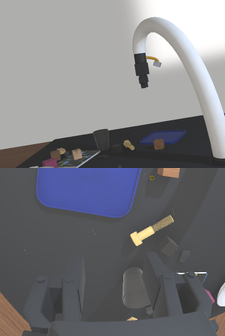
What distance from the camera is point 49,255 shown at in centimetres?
43.0

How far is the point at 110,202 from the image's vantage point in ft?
1.174

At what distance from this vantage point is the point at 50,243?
410 millimetres

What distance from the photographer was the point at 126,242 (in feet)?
1.382

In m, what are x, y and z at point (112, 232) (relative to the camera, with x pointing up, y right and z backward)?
(0.046, 0.001, -0.404)

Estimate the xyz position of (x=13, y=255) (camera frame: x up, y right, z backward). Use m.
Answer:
(-0.013, -0.282, -0.425)

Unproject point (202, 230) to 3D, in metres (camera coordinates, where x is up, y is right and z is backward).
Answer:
(0.053, 0.247, -0.416)

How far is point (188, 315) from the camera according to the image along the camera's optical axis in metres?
0.048

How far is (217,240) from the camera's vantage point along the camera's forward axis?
1.438 feet

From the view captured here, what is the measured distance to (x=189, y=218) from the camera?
39.3 cm

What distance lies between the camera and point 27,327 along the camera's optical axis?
200.1 cm

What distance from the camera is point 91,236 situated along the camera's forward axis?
40.6 centimetres
